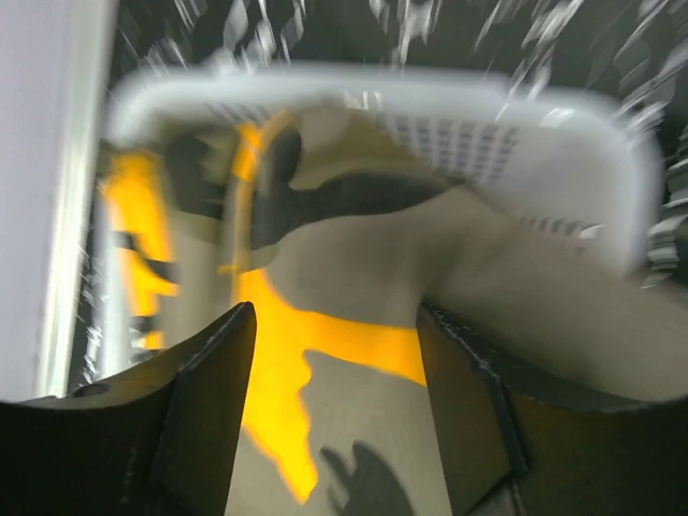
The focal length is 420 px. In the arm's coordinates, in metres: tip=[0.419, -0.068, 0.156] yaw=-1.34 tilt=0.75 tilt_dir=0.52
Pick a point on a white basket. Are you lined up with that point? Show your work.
White basket: at (555, 153)
Going straight down, the gripper lands at: (398, 257)
Gap right in the picture: about 0.081 m
Gap up in the picture: about 0.064 m
Picture right, in the arm's axes = (cos(yaw), sin(yaw)) = (cos(-1.34), sin(-1.34)) = (0.229, -0.973)
Picture up, in the arm's axes = (-sin(yaw), cos(yaw)) = (0.973, 0.229)
Move = gap right * picture right + gap up * picture up = 0.081 * (0.229, -0.973) + 0.064 * (0.973, 0.229) = (0.081, -0.064) m
New position = tip + move = (0.419, -0.068) + (0.081, -0.064) = (0.500, -0.132) m
Distance to move = sqrt(0.081^2 + (-0.064)^2) = 0.103 m
Lined up (within 0.02 m)? 0.103 >= 0.02, so no
